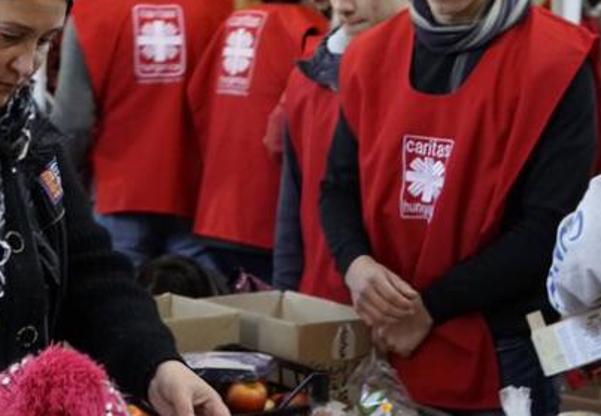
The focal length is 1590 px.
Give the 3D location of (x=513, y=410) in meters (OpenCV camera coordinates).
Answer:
(0.32, 0.30, 2.40)

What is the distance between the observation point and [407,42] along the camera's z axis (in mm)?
2909

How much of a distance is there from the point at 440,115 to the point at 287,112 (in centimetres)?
99

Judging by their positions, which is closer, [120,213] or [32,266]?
[32,266]

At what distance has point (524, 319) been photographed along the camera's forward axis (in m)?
2.82

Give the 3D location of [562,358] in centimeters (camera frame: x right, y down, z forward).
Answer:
(40, 23, 243)

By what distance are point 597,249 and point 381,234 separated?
0.72 metres

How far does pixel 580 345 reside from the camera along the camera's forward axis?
94.4 inches

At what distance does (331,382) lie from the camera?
2822mm

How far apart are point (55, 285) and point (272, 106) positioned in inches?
98.3

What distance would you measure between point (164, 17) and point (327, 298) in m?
1.74

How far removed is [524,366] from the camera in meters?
2.81

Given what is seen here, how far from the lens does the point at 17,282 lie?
6.19 feet

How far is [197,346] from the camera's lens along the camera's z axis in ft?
9.27

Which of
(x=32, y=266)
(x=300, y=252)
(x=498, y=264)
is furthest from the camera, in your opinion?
(x=300, y=252)

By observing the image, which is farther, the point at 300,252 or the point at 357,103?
the point at 300,252

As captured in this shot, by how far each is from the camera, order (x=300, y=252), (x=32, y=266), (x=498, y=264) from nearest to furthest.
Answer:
(x=32, y=266)
(x=498, y=264)
(x=300, y=252)

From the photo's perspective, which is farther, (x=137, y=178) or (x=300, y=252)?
(x=137, y=178)

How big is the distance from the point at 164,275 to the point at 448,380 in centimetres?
79

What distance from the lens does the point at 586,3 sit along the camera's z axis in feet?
20.0

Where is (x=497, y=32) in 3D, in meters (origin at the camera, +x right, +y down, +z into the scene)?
(0.35, -0.31, 2.82)

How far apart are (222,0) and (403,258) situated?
2290mm

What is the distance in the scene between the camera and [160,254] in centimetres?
499
